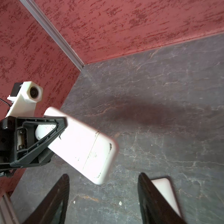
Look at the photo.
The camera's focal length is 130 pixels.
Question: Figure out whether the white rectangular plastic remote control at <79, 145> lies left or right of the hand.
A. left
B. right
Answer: A

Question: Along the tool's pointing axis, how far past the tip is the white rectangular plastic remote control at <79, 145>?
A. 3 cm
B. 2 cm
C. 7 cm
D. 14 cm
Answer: C

